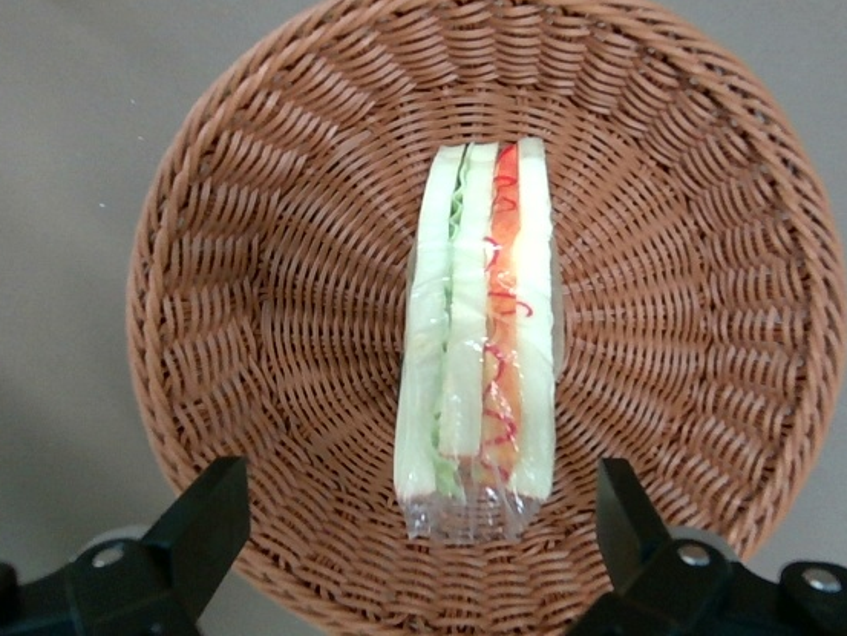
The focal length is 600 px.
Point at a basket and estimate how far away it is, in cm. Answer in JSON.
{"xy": [253, 206], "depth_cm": 26.7}
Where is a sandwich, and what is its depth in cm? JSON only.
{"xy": [480, 330], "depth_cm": 18.9}
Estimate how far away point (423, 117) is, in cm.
27.2
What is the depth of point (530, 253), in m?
0.207
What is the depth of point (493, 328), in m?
0.190
